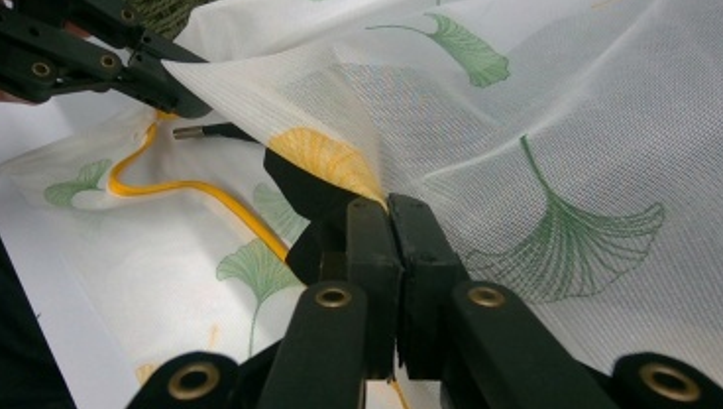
Tell me if point (610, 284) is farther away than point (655, 6). Format: JSON
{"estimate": false}
Which one is farther, camera-wise: point (525, 290) or point (91, 205)? Format: JSON
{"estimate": "point (91, 205)"}
Quick one: point (419, 325) nearer the lens than point (248, 197)? Format: JSON
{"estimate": true}
i need the depth for point (663, 97)
Measure in metres. Format: JSON
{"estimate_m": 0.233}
how far away is point (525, 290) from point (419, 325)
Measure in metres. Format: JSON
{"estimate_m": 0.134}
